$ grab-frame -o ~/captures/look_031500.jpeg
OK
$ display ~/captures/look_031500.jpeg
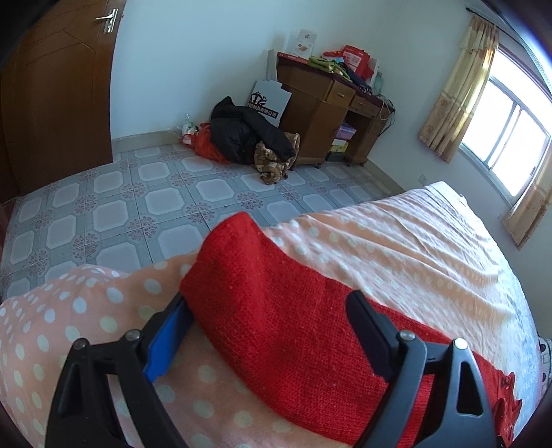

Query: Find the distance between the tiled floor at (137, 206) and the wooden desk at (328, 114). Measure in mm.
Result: 1277 mm
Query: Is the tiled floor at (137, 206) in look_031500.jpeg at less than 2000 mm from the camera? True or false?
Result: true
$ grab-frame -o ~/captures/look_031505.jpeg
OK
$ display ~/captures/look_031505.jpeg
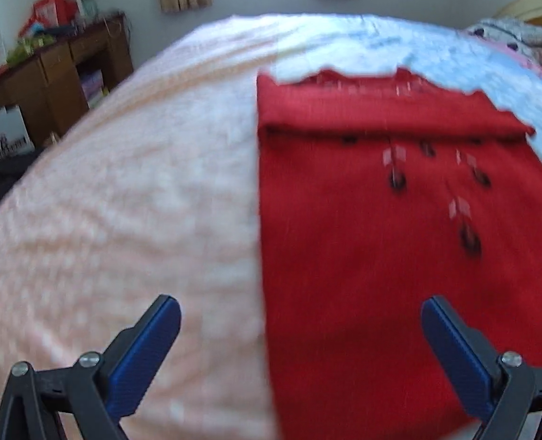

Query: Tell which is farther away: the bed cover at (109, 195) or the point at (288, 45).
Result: the point at (288, 45)
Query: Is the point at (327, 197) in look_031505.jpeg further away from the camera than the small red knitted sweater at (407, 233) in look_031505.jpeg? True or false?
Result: true
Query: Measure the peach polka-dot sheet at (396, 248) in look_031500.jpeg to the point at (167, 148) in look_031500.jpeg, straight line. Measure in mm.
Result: 1486 mm
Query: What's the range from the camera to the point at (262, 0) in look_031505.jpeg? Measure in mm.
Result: 1680 mm
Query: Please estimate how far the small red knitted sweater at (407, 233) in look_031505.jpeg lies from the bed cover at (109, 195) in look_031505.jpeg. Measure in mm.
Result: 276 mm
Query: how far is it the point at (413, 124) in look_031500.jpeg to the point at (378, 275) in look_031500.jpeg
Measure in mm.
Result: 2134 mm
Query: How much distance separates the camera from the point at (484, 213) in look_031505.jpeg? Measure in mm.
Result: 205 mm
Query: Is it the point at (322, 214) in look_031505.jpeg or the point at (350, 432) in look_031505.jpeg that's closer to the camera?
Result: the point at (350, 432) in look_031505.jpeg
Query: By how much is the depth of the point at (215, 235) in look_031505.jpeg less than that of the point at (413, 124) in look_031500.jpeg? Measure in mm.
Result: 1250 mm
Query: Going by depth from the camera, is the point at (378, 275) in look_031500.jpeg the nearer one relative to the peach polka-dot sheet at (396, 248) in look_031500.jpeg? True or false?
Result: true
